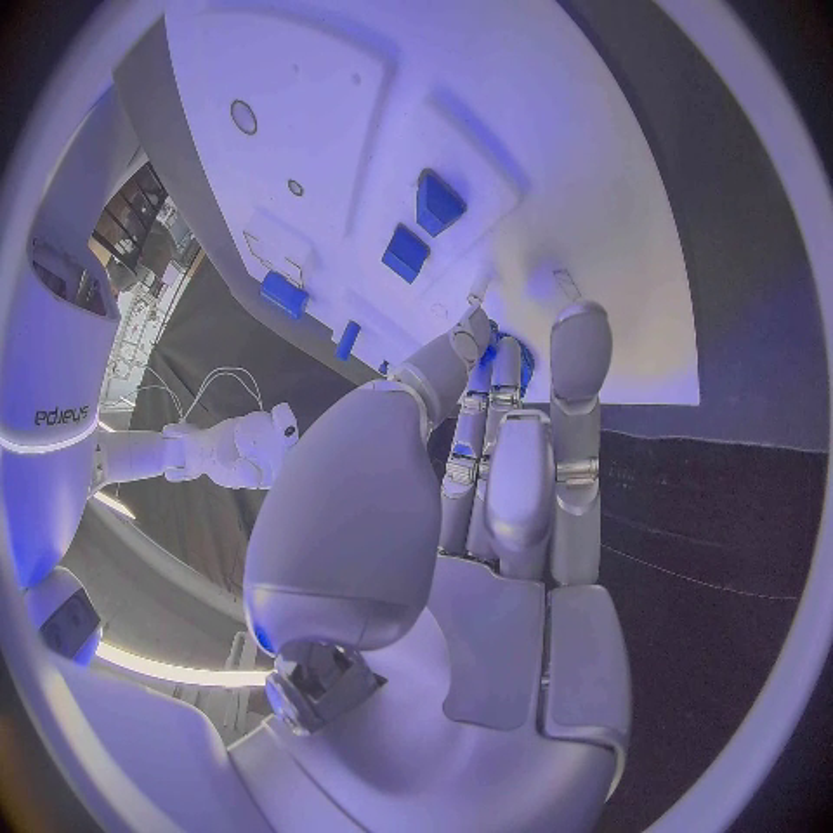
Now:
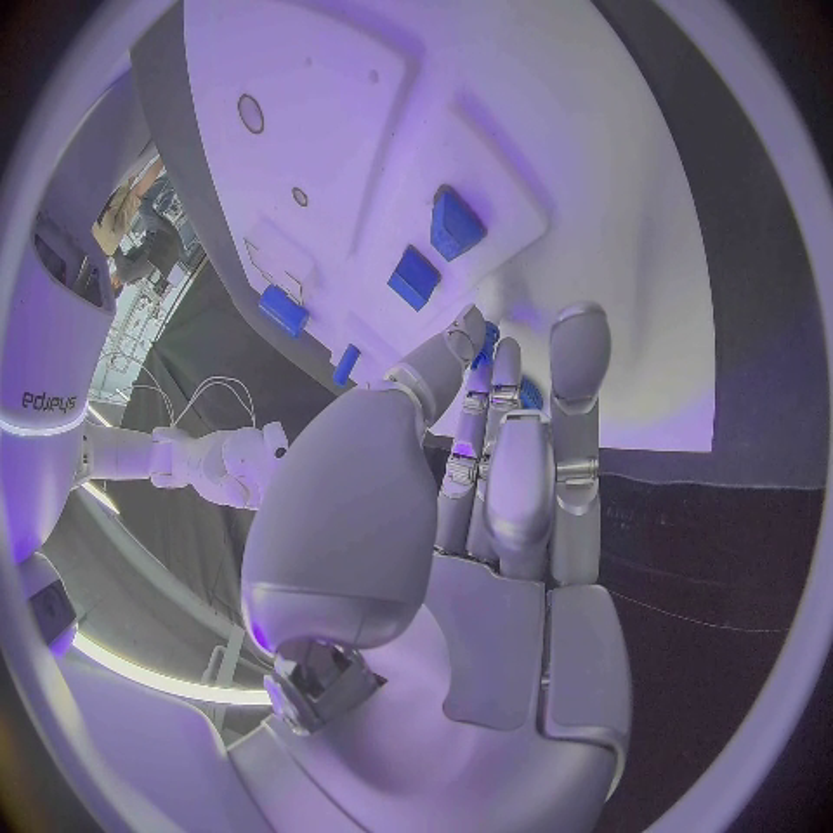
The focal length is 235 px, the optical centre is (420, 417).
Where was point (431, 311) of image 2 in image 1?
[423, 282]
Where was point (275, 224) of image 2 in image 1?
[271, 214]
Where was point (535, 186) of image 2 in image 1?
[508, 162]
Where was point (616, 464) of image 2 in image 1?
[611, 420]
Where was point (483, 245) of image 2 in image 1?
[464, 219]
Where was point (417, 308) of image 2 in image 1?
[410, 280]
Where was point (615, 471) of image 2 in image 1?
[610, 427]
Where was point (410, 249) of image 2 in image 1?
[400, 227]
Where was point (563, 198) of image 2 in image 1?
[534, 171]
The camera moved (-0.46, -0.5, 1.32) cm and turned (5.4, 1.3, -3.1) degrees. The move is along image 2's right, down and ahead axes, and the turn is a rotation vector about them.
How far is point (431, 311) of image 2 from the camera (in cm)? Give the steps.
In image 1: (423, 282)
Lens distortion: too large to triangulate
Depth by eye ≈ 15.0 cm
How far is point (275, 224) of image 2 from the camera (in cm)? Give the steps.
In image 1: (271, 214)
Lens distortion: too large to triangulate
Depth by eye ≈ 15.0 cm
